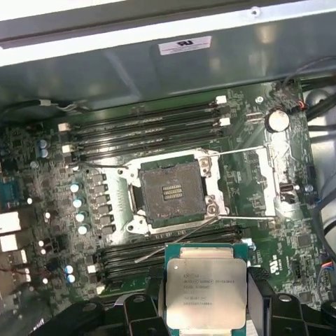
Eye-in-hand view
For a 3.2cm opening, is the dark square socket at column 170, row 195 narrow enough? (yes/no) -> No.
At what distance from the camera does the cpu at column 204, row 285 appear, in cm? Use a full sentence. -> In this image, the depth of the cpu at column 204, row 285 is roughly 14cm.
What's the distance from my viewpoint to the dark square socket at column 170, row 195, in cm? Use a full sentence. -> The dark square socket at column 170, row 195 appears at a camera distance of 27cm.
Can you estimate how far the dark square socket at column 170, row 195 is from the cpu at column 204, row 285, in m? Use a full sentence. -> A straight line from the cpu at column 204, row 285 to the dark square socket at column 170, row 195 would be 0.14m long.
